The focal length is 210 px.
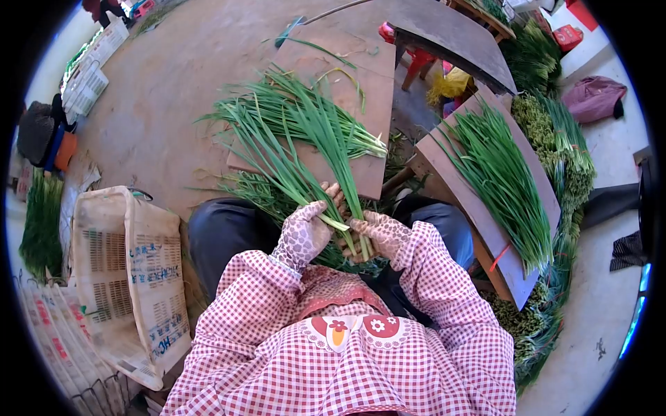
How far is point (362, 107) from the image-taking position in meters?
0.476

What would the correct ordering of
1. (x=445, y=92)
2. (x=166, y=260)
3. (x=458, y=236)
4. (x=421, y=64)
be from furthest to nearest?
(x=445, y=92)
(x=421, y=64)
(x=166, y=260)
(x=458, y=236)

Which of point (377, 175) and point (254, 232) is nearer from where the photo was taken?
point (254, 232)

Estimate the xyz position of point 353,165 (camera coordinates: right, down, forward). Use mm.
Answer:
(49, -96, 455)

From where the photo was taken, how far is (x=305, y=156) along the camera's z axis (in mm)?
453

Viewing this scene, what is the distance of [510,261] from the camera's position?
0.404 m

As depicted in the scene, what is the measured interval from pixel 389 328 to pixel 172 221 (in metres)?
0.818

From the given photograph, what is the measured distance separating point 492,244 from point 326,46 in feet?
2.347

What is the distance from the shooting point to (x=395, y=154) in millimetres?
867

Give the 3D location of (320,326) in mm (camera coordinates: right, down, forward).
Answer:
(-14, 156, 254)

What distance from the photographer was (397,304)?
36.3cm

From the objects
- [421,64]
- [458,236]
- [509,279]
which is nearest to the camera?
[458,236]

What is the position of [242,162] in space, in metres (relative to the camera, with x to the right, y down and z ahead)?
(-0.189, -0.100, 0.420)

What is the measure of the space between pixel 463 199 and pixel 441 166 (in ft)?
0.300

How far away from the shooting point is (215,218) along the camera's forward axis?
322mm

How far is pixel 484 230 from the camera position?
0.407 m

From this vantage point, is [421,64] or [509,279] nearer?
[509,279]

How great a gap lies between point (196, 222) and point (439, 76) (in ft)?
4.045

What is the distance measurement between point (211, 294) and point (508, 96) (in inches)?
61.09

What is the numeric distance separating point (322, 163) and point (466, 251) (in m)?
0.357

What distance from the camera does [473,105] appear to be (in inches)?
18.76

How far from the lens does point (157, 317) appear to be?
0.453m

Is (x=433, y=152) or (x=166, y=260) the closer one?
(x=433, y=152)
